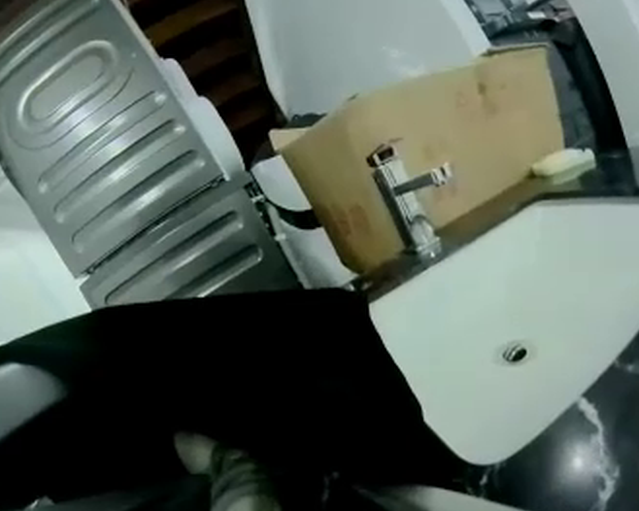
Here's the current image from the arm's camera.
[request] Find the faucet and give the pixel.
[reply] (408, 191)
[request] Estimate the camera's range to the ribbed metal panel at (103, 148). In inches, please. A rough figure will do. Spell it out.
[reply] Twenty-four inches.
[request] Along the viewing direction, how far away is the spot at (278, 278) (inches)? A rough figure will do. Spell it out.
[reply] Thirty inches.
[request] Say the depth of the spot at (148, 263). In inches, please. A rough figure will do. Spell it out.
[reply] Twenty-six inches.
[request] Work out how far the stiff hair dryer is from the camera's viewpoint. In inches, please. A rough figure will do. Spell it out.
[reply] Can't see any stiff hair dryer.
